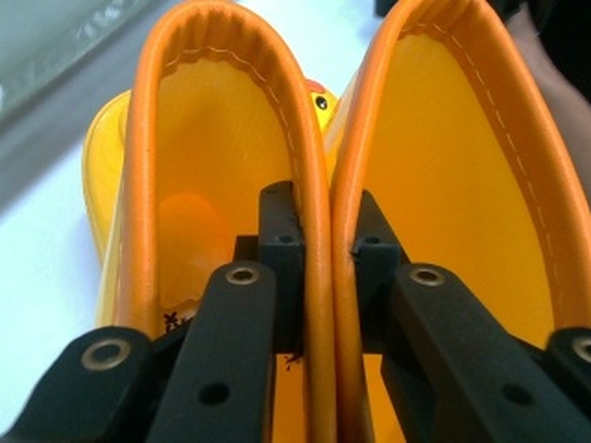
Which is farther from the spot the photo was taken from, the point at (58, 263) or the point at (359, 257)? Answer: The point at (58, 263)
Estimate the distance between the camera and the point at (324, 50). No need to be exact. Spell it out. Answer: Sixteen inches
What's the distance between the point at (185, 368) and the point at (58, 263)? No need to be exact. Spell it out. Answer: Ten inches
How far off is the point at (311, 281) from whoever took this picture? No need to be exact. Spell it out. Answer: Three inches
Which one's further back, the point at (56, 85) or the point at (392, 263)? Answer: The point at (56, 85)
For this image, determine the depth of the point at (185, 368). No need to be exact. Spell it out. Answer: Two inches
